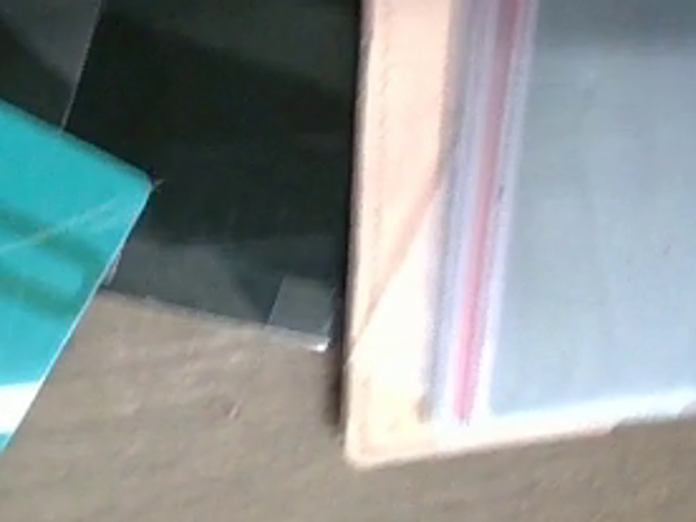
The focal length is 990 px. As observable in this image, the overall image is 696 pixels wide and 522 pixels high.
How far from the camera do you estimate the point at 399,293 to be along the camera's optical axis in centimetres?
17.4

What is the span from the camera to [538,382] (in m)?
0.19

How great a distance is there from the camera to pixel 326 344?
0.594ft

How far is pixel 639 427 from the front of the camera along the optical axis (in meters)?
0.21

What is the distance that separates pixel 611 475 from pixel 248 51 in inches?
4.90

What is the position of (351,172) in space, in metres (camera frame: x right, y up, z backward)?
(0.001, 0.015, -0.169)

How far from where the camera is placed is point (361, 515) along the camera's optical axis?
7.82 inches

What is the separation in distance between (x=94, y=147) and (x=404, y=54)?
0.169 ft

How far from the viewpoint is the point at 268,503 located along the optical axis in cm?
19.1

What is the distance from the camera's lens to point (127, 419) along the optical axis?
0.576ft

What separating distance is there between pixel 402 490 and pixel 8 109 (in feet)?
0.35

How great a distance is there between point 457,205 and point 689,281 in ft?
0.18

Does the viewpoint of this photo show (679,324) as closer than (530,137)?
No

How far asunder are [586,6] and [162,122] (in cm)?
7.3

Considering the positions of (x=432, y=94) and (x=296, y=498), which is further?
(x=296, y=498)

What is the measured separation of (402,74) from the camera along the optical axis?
0.16 metres

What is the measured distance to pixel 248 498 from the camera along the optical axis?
18.9cm

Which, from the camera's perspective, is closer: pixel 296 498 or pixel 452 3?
pixel 452 3

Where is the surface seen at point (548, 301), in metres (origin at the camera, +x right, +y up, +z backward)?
(0.037, -0.007, -0.181)

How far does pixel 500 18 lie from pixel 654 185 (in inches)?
1.81

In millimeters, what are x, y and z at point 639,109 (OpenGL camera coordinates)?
(52, 27, -176)
